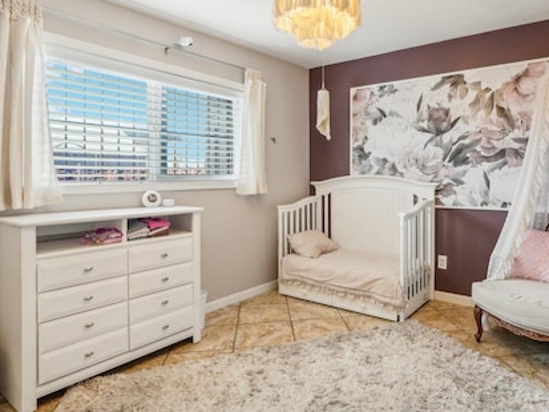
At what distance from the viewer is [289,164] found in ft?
12.7

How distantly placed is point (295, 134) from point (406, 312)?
2.16m

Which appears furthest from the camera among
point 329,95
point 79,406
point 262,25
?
point 329,95

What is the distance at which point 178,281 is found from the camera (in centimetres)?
254

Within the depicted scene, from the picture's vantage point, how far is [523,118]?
2.58 metres

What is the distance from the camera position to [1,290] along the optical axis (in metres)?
2.17

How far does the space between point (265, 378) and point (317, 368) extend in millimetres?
311

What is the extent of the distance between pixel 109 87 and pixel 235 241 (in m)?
1.63

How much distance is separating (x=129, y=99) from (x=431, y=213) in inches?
105

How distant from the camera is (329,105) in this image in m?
3.61

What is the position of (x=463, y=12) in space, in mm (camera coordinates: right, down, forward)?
(1429, -1462, 2398)

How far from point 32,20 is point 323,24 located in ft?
5.59

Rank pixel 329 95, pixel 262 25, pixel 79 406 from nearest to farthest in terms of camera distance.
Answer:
1. pixel 79 406
2. pixel 262 25
3. pixel 329 95

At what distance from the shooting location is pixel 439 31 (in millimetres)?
2770

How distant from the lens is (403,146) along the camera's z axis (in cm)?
332

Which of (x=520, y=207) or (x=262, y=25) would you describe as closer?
(x=520, y=207)

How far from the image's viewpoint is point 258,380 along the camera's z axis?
6.87 feet

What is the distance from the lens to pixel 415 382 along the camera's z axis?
1945mm

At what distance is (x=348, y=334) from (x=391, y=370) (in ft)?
1.78

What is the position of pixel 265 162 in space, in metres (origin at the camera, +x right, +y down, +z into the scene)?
(-0.06, -0.44, 3.54)

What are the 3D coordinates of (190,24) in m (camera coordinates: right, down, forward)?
(-0.66, -1.48, 2.90)

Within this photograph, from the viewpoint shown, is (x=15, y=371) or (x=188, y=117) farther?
(x=188, y=117)

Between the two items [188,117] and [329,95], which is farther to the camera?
[329,95]
